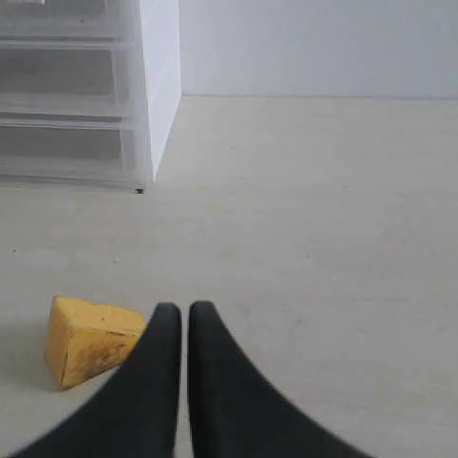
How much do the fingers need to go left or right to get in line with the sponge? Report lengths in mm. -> 57 millimeters left or so.
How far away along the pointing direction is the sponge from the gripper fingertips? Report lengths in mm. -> 139 millimeters from the fingertips.
